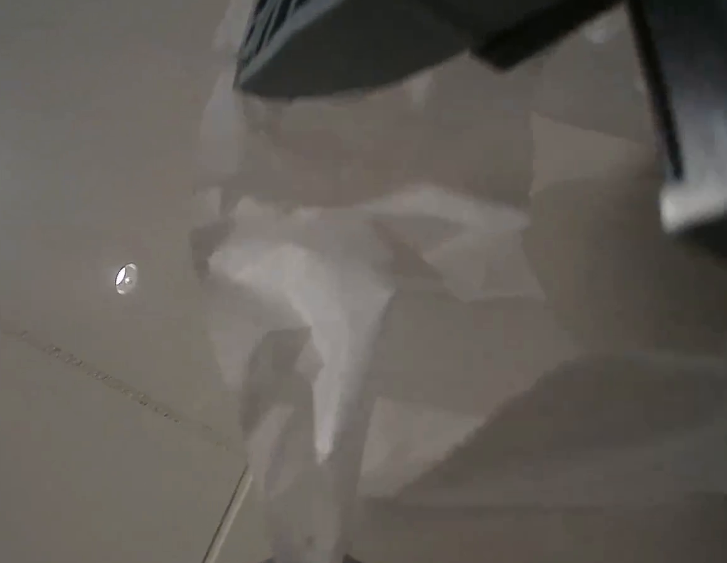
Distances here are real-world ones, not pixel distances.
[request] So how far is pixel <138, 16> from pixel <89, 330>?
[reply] Around 126 millimeters
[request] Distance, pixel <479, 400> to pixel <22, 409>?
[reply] Around 167 millimeters
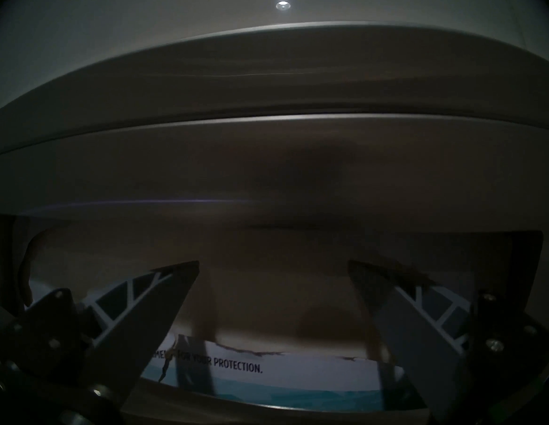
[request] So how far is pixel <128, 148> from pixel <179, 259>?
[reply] Around 72 millimeters
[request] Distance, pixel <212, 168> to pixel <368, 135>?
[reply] Around 46 millimeters
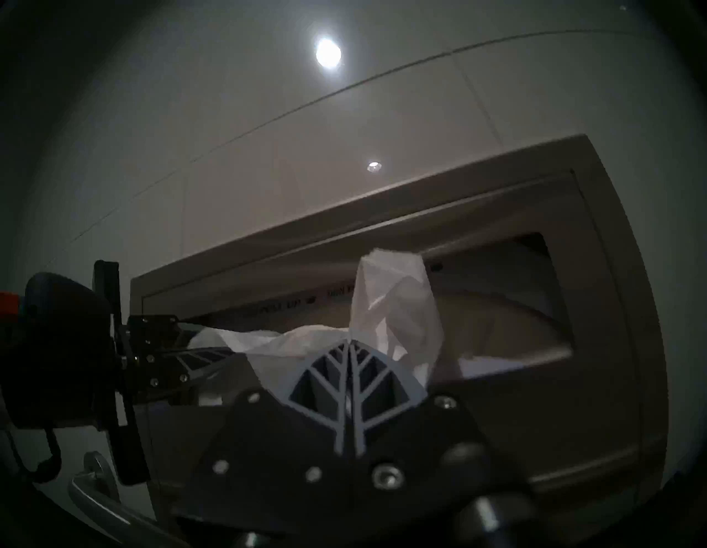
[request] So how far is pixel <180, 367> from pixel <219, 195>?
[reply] Around 169 millimeters
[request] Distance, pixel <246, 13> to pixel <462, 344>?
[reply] Around 546 millimeters
